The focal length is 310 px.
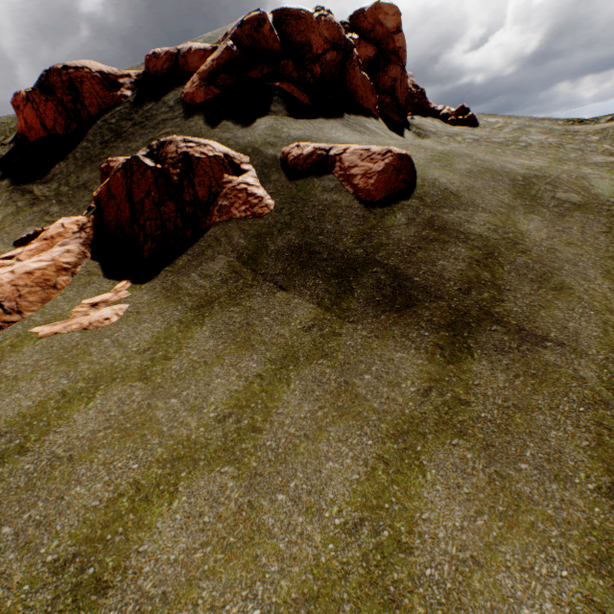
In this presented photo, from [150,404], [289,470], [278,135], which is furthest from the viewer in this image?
[278,135]

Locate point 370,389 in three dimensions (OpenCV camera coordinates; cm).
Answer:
(140, 182, 673)

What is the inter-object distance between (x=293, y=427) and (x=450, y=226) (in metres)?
7.54

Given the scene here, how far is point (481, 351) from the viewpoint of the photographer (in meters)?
7.13

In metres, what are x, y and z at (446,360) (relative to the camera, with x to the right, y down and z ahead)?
(3.23, 1.23, 7.09)

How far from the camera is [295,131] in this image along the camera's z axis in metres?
13.5

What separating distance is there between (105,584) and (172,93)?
20825 millimetres

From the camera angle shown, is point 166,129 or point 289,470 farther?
point 166,129

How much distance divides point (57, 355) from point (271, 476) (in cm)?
641

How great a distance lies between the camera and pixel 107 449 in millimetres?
5801

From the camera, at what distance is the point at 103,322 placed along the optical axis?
8711 mm

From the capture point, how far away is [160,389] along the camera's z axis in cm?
693

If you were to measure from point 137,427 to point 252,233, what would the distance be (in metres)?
6.68

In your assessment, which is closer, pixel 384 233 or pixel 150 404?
pixel 150 404

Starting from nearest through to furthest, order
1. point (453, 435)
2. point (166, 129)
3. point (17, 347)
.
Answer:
point (453, 435)
point (17, 347)
point (166, 129)

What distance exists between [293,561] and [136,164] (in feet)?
42.2

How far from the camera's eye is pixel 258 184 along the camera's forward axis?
11547 millimetres

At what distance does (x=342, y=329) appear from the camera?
796cm

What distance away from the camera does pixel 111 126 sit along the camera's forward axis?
56.1 ft

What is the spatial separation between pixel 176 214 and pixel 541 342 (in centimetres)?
1151

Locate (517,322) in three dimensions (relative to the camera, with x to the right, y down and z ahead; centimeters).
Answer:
(509, 38, 742)

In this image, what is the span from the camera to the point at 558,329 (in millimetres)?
7312

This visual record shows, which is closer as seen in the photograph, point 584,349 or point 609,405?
point 609,405
